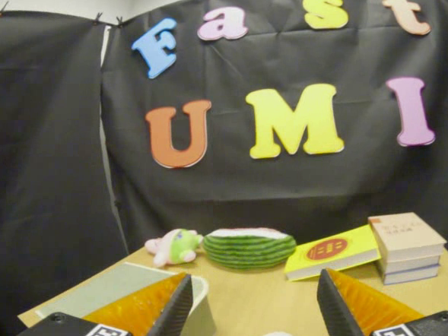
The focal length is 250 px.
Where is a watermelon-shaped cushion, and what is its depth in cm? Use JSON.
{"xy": [249, 249], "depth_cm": 71.5}
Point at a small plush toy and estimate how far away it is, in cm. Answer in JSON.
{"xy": [174, 247], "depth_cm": 79.4}
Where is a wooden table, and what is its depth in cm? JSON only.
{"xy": [265, 303], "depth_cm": 55.9}
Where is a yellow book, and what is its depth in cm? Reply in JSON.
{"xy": [332, 252], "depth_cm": 66.3}
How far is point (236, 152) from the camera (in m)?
1.02
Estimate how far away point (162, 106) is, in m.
1.08
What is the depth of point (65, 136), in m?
0.94
